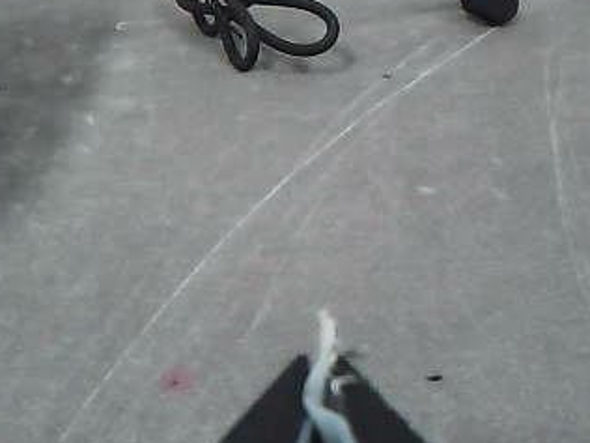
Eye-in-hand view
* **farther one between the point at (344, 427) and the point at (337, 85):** The point at (337, 85).
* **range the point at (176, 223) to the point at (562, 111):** 21.4 cm.
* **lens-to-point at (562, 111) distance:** 43.8 cm.
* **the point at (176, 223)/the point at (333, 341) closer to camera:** The point at (333, 341).
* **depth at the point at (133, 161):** 41.3 cm.
